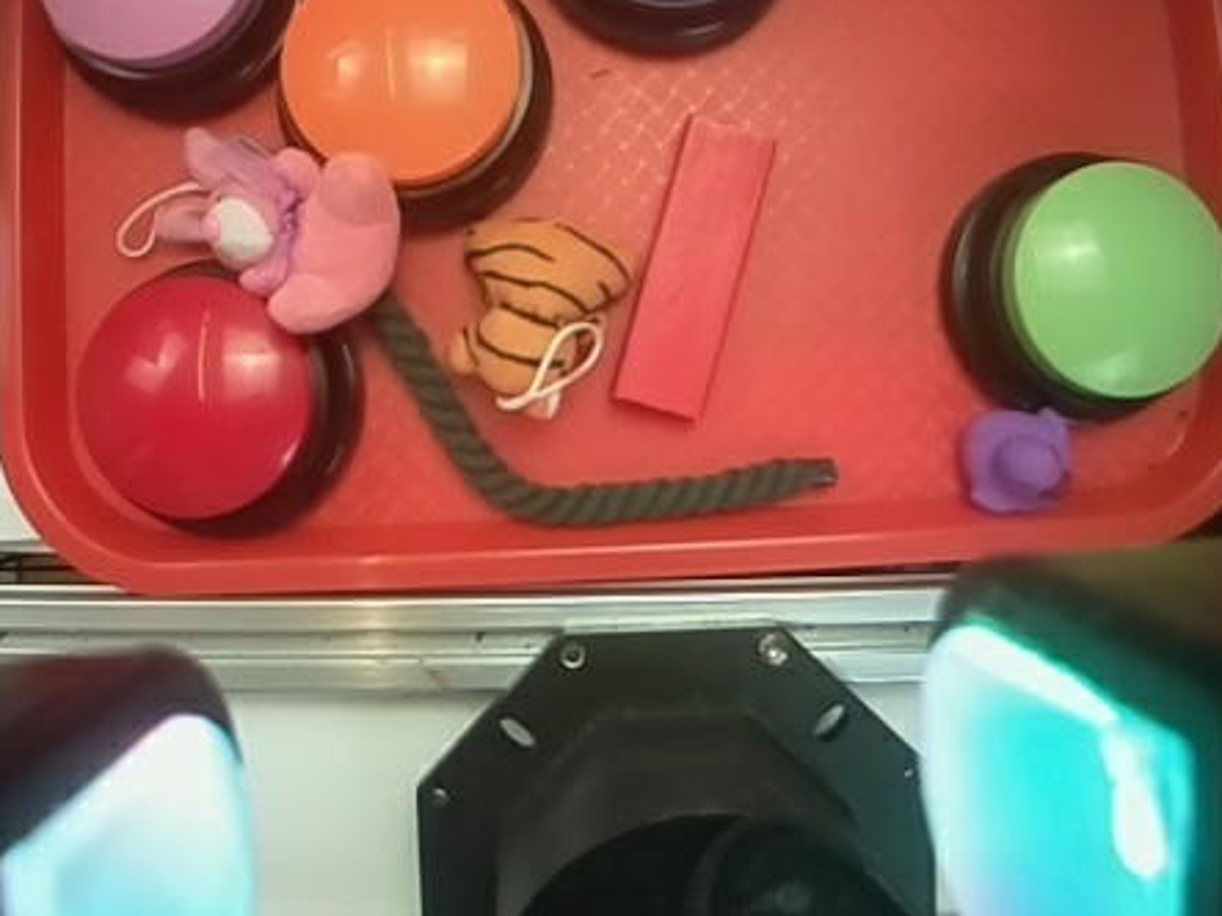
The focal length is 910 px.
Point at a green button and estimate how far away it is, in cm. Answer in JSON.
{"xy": [1121, 277], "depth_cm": 25.8}
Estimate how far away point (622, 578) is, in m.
0.282
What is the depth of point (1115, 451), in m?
0.292
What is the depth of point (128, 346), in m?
0.252
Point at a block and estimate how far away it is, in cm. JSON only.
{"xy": [724, 161], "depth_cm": 27.9}
